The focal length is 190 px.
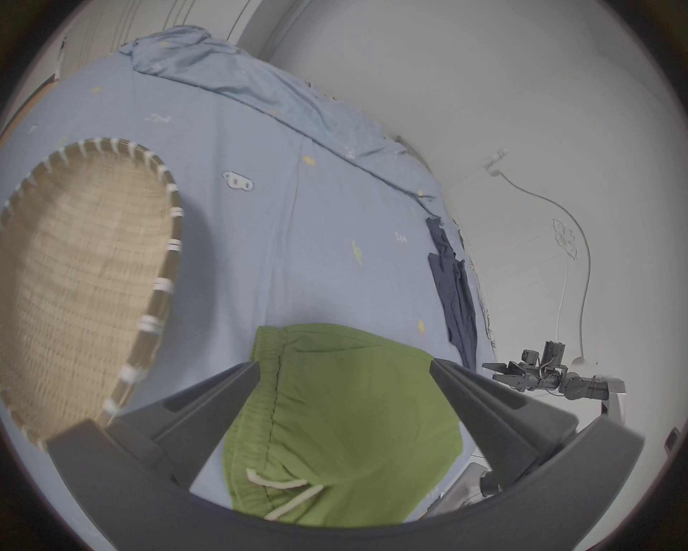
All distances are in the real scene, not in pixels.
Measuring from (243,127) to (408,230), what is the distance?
0.506 m

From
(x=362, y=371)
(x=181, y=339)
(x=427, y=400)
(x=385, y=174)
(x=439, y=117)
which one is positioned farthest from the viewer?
(x=439, y=117)

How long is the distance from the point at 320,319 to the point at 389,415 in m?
0.170

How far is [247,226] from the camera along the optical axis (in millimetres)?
227

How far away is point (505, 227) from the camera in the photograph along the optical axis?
0.808m

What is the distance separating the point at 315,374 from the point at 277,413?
0.186 ft

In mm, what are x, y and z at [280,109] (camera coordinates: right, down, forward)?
(-167, -429, 365)

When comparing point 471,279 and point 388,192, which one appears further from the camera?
point 471,279

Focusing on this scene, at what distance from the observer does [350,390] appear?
0.657 ft

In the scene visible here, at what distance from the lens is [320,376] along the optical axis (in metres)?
0.188

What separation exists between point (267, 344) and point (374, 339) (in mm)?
161

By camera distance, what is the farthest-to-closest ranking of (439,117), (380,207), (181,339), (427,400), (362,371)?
(439,117)
(380,207)
(427,400)
(362,371)
(181,339)

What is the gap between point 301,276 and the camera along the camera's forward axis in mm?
254

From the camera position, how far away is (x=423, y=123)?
115.6 centimetres

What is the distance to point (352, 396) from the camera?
197mm

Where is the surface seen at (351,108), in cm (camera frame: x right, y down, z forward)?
(2.7, -64.5, 56.6)

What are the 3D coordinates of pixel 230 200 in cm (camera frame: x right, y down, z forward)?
(-16.0, -10.4, 22.4)

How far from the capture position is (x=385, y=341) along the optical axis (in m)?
0.280

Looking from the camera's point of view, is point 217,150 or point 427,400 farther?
point 427,400

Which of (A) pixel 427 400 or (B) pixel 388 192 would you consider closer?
(A) pixel 427 400

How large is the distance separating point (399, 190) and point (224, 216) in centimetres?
62.2

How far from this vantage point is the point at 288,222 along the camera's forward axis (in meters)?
0.275

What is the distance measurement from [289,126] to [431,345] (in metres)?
0.640
